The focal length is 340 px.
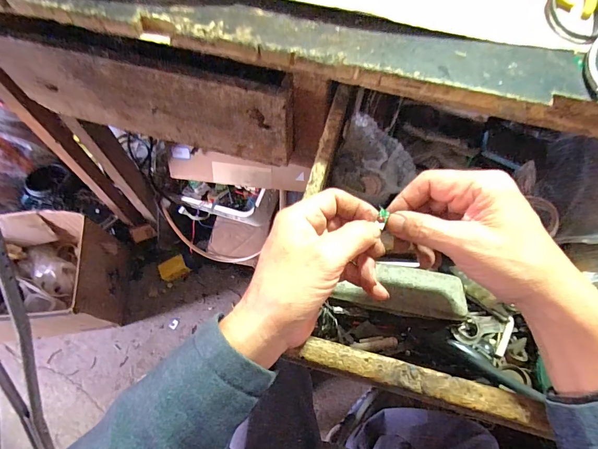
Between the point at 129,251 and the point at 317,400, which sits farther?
the point at 129,251

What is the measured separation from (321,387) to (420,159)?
723 mm

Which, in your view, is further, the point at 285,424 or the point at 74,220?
the point at 74,220

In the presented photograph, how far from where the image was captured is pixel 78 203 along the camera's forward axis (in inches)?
42.04

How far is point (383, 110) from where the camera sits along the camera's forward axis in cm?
42.9

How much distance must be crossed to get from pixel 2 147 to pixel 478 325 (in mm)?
1299

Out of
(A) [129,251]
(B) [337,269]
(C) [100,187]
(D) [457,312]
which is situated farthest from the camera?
(A) [129,251]

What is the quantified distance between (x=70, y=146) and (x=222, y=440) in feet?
2.356

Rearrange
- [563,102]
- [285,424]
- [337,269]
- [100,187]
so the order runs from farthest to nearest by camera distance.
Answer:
[100,187] > [285,424] > [563,102] > [337,269]

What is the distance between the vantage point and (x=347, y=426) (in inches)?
31.35

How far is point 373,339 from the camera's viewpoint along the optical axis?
352 mm

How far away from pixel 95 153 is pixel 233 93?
0.465 m

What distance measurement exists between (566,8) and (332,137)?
250mm

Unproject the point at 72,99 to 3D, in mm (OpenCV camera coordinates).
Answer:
(-317, -175, 479)

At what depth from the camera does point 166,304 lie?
102.3cm

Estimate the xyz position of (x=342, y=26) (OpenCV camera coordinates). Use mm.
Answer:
(40, -179, 310)

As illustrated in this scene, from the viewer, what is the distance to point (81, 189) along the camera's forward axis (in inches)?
41.39

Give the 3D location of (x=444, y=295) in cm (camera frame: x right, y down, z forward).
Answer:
(15.2, 7.4, 35.6)

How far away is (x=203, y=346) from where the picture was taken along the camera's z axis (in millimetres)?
231

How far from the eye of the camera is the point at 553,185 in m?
0.394

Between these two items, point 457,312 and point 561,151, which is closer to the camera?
point 457,312

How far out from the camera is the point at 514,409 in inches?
10.07

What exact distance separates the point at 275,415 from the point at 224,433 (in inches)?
9.35
